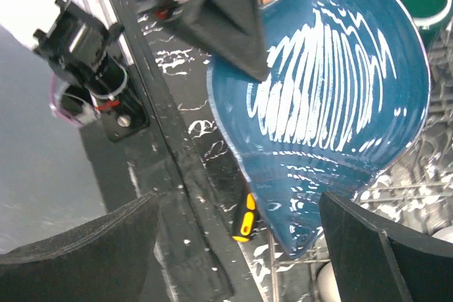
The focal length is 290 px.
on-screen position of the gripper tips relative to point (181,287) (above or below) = above
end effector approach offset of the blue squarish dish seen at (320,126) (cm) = 7
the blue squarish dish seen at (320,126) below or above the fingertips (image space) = above
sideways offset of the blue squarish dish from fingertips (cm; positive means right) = 6
